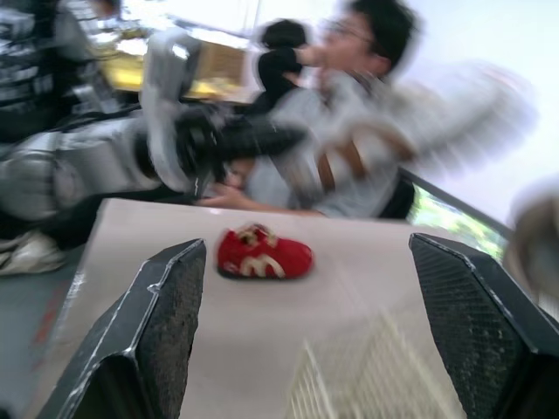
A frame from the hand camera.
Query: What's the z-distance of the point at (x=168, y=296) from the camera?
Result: Relative to the camera, the point at (x=168, y=296) sits at a depth of 7.2 cm.
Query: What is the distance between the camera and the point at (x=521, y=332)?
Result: The point at (x=521, y=332) is at a depth of 5.9 cm.
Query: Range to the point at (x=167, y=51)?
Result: The point at (x=167, y=51) has a depth from the camera of 24.9 cm.
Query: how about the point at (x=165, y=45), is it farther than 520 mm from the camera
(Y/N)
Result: N.
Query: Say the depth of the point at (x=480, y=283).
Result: The point at (x=480, y=283) lies at roughly 6.9 cm from the camera.
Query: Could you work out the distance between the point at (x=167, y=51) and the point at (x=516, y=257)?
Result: Measured in 3D, the distance from the point at (x=167, y=51) to the point at (x=516, y=257) is 30.7 cm.
